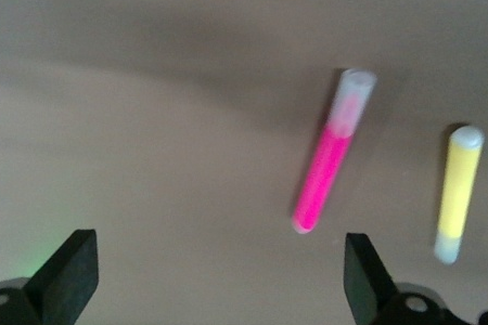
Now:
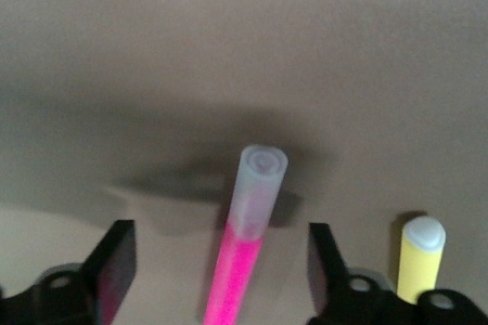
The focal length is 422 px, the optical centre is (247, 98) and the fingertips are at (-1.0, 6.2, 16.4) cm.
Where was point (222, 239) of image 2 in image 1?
[321, 136]
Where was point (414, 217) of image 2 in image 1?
[460, 126]
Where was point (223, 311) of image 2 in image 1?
[316, 194]
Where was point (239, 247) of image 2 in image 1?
[334, 142]
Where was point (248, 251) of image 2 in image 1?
[341, 145]
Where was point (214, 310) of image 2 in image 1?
[308, 195]
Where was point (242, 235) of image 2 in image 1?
[337, 133]
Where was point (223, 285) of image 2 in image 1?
[318, 173]
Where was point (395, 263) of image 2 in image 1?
[443, 161]
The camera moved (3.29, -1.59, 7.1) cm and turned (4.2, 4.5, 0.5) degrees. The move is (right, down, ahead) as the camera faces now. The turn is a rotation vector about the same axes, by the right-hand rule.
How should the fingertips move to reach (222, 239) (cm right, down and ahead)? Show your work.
In image 1: (321, 136)
Lens distortion: small
Without the rotation = (321, 136) rotated by (-4.2, -4.5, -0.5) degrees = (288, 166)
Parallax in y = 166 − 239 = -73 px
Pixels from centre = 166 − 98 = 68 px
Depth = (focal length × move down − pixels from centre × move ahead) / parallax = (422 × (-1.59) − 68 × 7.1) / (-73) = (-670.98 − 482.8) / (-73) = -1153.78 / (-73) = 15.8 cm
Right of the camera = (x − centre x) × depth / focal length = (222 − 247) × 15.8 / 422 = -0.9 cm
Down from the camera = (y − centre y) × depth / focal length = (239 − 98) × 15.8 / 422 = 5.3 cm
Offset = (right, down, depth) − fingertips = (-0.9, 5.3, 15.8) − (-1.0, 6.2, 16.4) = (0.1, -0.9, -0.6) cm
If I closed now, would that point be between the fingertips? yes
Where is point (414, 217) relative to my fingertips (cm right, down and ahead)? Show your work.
In image 1: (460, 126)
Lens distortion: small
Without the rotation = (460, 126) rotated by (-4.2, -4.5, -0.5) degrees = (422, 154)
Parallax in y = 154 − 217 = -63 px
Pixels from centre = 154 − 98 = 56 px
Depth = (focal length × move down − pixels from centre × move ahead) / parallax = (422 × (-1.59) − 56 × 7.1) / (-63) = (-670.98 − 397.6) / (-63) = -1068.58 / (-63) = 17.0 cm
Right of the camera = (x − centre x) × depth / focal length = (414 − 247) × 17.0 / 422 = 6.7 cm
Down from the camera = (y − centre y) × depth / focal length = (217 − 98) × 17.0 / 422 = 4.8 cm
Offset = (right, down, depth) − fingertips = (6.7, 4.8, 17.0) − (-1.0, 6.2, 16.4) = (7.7, -1.4, 0.6) cm
If I closed now, would that point be between the fingertips? no
